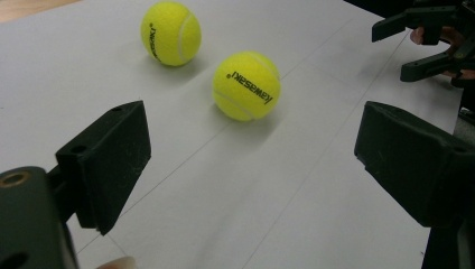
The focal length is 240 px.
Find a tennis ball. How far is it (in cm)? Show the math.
Location: (170, 30)
Endpoints: (141, 33), (199, 33)
Apparent size = 199 - 141 = 58 px
Real size ≈ 6.1 cm
Distance = focal length · real size / apparent size = 240 · 6.1 / 58 = 25.2 cm
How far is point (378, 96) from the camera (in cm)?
31.6
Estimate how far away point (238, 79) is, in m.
0.21
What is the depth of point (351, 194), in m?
0.22
